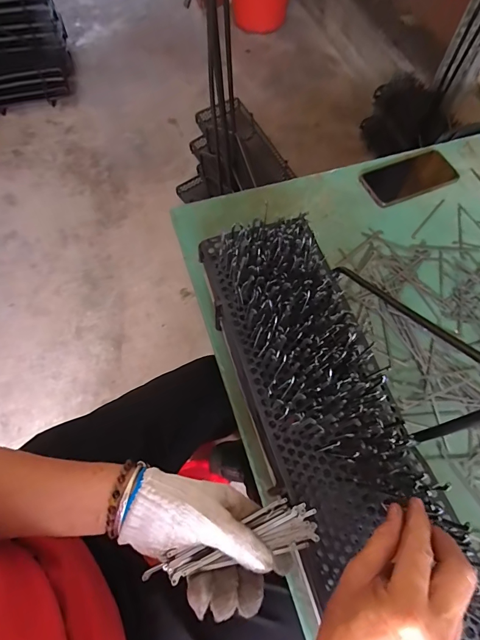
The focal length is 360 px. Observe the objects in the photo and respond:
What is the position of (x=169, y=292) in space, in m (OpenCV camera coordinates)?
(-0.242, -0.093, 1.232)

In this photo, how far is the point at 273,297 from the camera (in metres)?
0.392

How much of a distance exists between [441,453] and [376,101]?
1487 mm

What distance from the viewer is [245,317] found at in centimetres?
41.5

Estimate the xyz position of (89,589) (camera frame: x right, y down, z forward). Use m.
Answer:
(-0.147, 0.263, 0.352)

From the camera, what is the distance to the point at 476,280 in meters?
0.549

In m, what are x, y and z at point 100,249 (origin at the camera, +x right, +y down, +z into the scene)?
(-0.498, -0.251, 1.287)

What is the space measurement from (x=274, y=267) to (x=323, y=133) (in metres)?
1.473

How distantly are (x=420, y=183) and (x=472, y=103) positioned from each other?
3.487 feet

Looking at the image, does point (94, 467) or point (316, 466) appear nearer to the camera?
point (94, 467)

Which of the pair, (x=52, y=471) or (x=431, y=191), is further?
(x=431, y=191)

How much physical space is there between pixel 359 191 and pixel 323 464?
466mm

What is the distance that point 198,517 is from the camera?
0.286 metres

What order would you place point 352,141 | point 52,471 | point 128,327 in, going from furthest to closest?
1. point 352,141
2. point 128,327
3. point 52,471

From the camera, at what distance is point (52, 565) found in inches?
13.03

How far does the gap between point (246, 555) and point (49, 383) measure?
39.92 inches

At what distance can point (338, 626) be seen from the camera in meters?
0.238

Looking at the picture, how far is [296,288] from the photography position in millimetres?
390

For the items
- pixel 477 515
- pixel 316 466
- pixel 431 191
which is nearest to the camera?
pixel 316 466

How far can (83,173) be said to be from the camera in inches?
61.64

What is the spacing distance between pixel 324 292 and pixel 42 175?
149.5 cm

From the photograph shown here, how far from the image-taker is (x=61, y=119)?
5.384 feet

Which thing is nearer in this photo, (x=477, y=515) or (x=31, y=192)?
(x=477, y=515)
